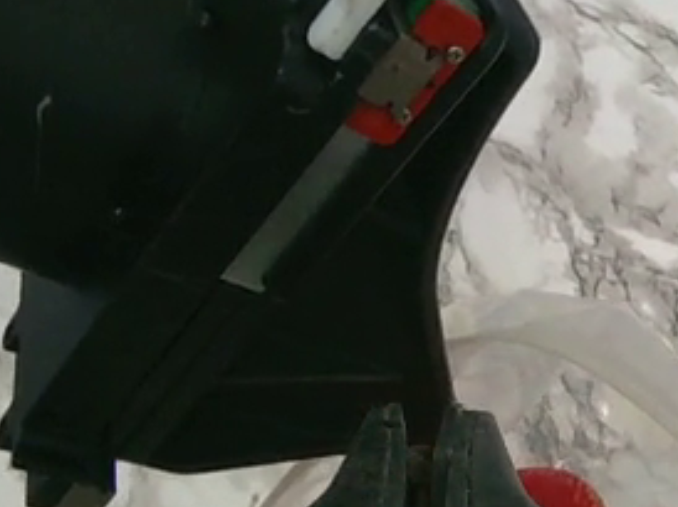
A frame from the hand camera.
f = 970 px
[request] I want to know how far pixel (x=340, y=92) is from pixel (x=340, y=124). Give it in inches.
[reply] 0.2 inches
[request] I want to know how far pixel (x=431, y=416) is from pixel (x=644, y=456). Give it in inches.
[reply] 11.1 inches
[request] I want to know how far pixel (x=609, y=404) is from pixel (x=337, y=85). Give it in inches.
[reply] 15.2 inches
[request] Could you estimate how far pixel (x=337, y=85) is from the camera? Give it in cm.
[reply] 11.4 centimeters
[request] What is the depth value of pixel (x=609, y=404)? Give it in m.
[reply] 0.464 meters
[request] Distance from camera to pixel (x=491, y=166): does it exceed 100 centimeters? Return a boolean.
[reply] False
